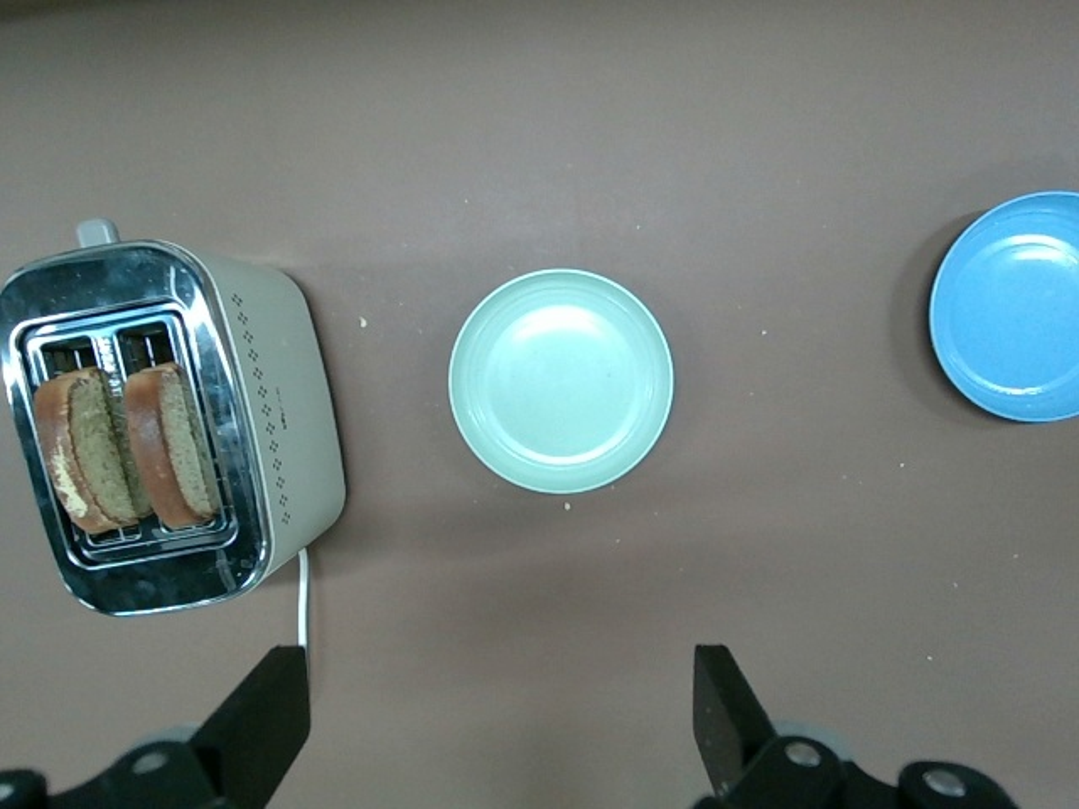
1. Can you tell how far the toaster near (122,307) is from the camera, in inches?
16.4in.
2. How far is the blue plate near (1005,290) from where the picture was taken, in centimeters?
57.4cm.
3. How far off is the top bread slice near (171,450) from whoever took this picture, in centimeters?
40.0cm.
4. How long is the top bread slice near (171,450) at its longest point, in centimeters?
10.0cm.
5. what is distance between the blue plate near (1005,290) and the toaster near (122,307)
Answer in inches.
27.5in.
